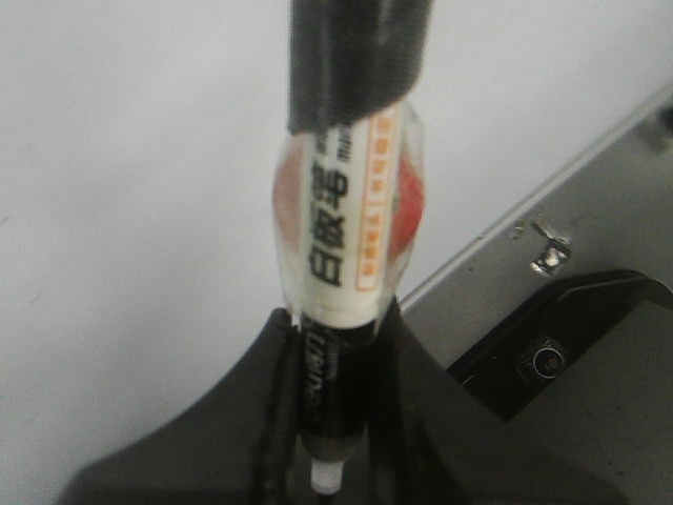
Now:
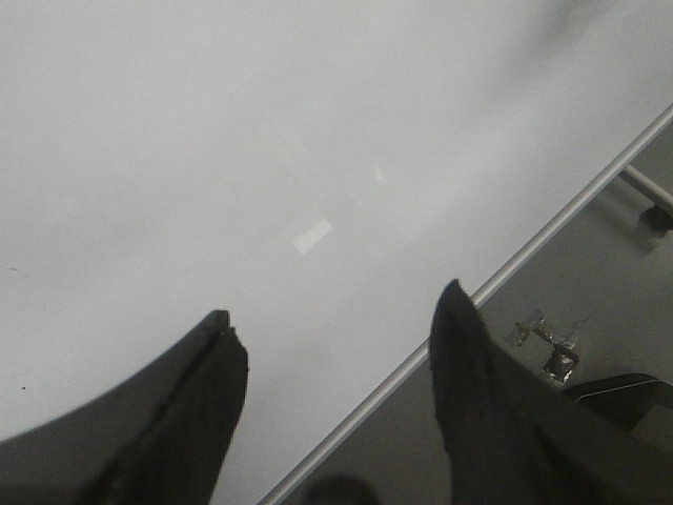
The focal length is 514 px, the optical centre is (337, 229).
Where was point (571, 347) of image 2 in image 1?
[565, 242]
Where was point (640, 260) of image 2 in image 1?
[647, 158]
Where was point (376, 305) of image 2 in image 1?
[431, 207]
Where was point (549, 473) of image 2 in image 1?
on the gripper
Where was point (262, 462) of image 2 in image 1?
hidden
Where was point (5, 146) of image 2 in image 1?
out of view
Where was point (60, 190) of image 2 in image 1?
[83, 48]
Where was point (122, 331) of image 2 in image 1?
[158, 231]
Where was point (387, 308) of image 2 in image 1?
[441, 210]
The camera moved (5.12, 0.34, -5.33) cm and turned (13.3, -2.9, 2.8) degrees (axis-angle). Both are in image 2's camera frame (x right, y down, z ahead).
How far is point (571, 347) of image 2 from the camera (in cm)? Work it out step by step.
Match in image 1: (565, 242)
Lens distortion: small
Corrected for the turn = (565, 242) rotated by (-13.3, 2.9, -2.8) degrees = (608, 353)
Disparity in x = 608 - 571 = 37 px
Pixels from centre = 608 - 337 = 271 px
Depth = (focal length * move right - pixels from centre * move ahead) / disparity = (514 * 5.12 - 271 * (-5.33)) / 37 = (2631.68 - (-1444.43)) / 37 = 4076.11 / 37 = 110.2 cm
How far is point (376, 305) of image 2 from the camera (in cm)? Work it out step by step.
Match in image 1: (431, 207)
Lens distortion: small
Corrected for the turn = (431, 207) rotated by (-13.3, 2.9, -2.8) degrees = (462, 322)
Disparity in x = 462 - 376 = 86 px
Pixels from centre = 462 - 337 = 125 px
Depth = (focal length * move right - pixels from centre * move ahead) / disparity = (514 * 5.12 - 125 * (-5.33)) / 86 = (2631.68 - (-666.25)) / 86 = 3297.93 / 86 = 38.3 cm
